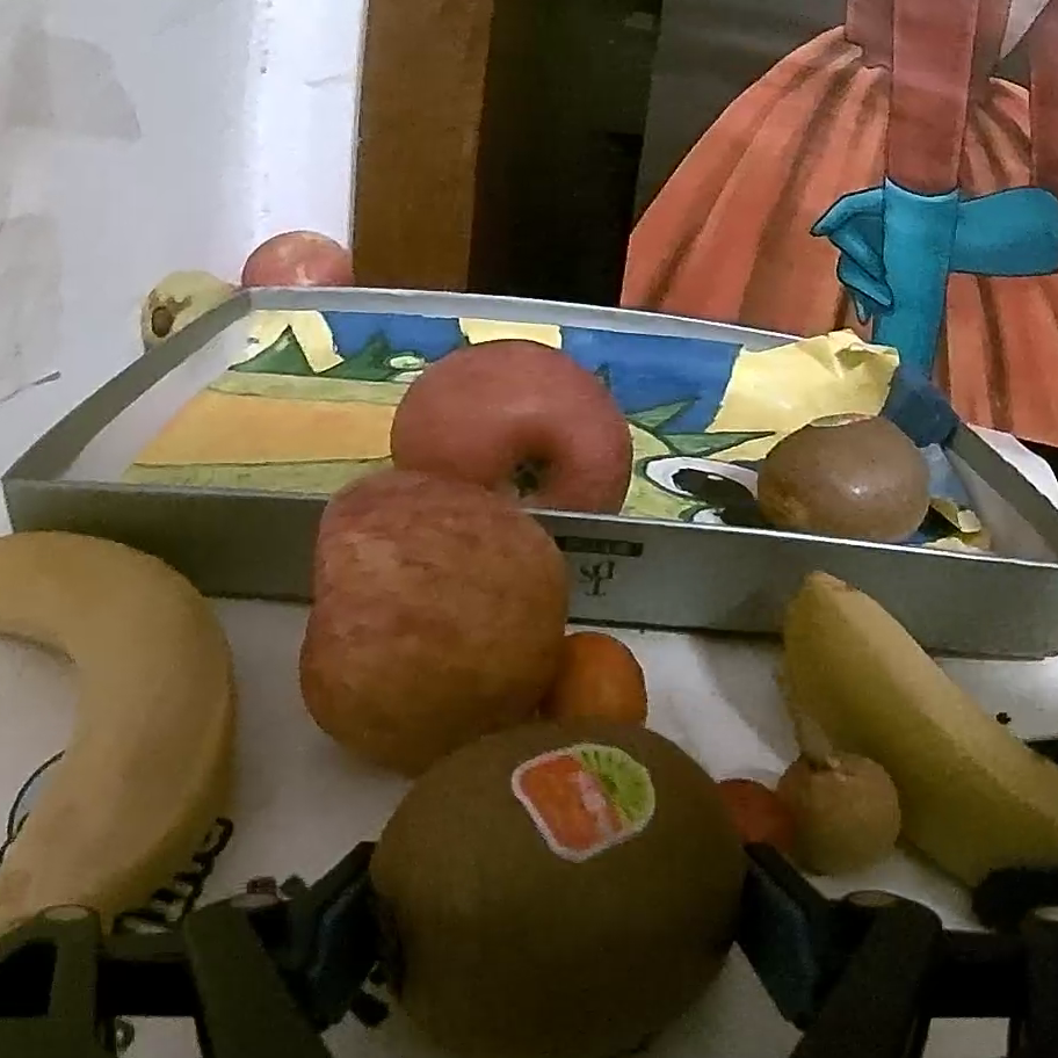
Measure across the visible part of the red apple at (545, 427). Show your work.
Physical span: about 6.5 cm
Edges: (410, 388), (631, 453)
Span in the image = sqrt((631 - 410)^2 + (453 - 388)^2) = 230 px
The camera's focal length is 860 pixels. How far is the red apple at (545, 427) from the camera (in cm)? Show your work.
Depth = focal length * physical span / span in the image = 860 * 6.5 / 230 = 24.3 cm
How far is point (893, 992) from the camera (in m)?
0.080
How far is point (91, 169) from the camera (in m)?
0.304
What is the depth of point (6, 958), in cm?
8.3
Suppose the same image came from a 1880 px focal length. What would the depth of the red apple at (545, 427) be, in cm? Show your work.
Depth = focal length * physical span / span in the image = 1880 * 6.5 / 230 = 53.1 cm
